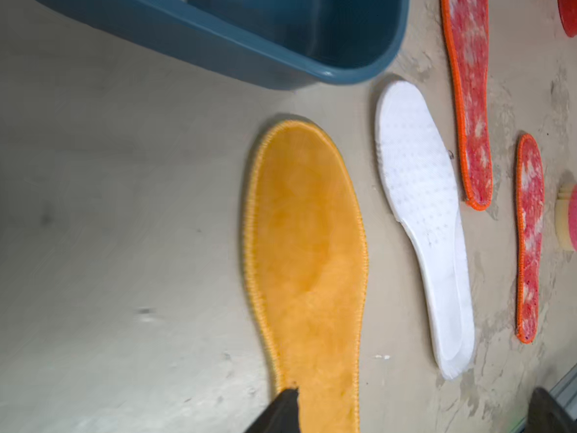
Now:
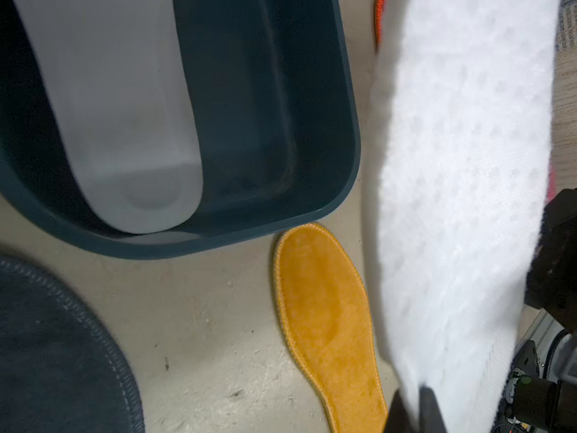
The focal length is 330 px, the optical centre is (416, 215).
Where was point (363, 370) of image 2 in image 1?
[340, 356]
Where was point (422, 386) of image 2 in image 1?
moved
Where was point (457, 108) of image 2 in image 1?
moved
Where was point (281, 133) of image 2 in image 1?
[310, 6]
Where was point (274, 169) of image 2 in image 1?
[289, 40]
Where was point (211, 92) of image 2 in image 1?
out of view
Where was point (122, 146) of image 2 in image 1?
out of view
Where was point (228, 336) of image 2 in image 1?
[160, 219]
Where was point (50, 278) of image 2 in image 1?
out of view
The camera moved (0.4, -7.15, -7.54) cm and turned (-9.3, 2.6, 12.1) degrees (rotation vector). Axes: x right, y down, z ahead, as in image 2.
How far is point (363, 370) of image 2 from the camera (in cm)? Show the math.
In image 1: (340, 356)
Lens distortion: small, but non-square pixels can throw off triangulation
Depth by eye ≈ 29.2 cm
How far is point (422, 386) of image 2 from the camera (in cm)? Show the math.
In image 1: it moved, so can't triangulate
Depth by eye ≈ 8.3 cm
